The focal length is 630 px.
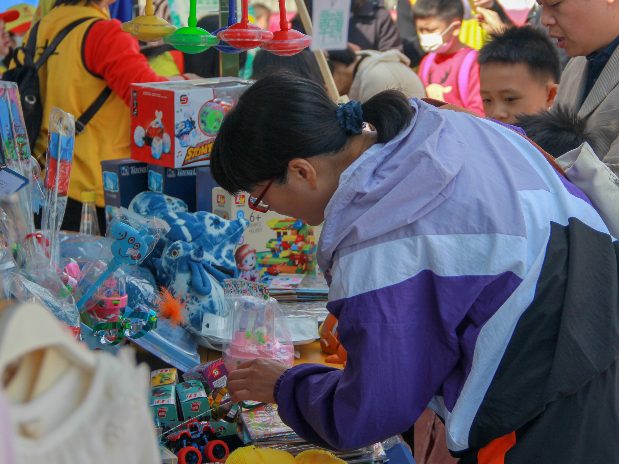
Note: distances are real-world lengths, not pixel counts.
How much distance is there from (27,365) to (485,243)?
76cm

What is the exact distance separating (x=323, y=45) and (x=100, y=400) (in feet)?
7.94

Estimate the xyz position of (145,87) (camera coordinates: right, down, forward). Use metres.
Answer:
(-0.59, -0.52, 2.30)

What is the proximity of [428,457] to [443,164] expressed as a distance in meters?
1.00

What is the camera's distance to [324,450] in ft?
4.30

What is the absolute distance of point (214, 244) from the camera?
199cm

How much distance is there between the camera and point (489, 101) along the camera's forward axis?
8.42ft

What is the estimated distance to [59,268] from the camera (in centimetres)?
175

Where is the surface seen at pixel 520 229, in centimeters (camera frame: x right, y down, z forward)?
(35, 0, 105)

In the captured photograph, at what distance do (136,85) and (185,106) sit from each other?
0.95ft

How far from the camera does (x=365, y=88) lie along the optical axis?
10.5 ft

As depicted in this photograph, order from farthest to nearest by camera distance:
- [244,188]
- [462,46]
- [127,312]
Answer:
[462,46] > [127,312] > [244,188]

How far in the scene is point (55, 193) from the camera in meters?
1.79

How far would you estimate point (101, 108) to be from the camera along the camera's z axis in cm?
266

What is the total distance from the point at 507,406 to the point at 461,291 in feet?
0.73

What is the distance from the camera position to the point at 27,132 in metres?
2.22

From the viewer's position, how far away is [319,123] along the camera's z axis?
3.92 ft

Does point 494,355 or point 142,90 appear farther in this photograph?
point 142,90

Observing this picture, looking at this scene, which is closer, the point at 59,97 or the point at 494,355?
the point at 494,355

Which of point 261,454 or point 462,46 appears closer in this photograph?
point 261,454

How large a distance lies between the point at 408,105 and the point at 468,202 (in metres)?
0.26

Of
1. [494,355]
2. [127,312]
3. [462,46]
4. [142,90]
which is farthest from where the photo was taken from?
[462,46]

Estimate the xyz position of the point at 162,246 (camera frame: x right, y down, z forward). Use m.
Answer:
(-0.45, 0.04, 1.96)
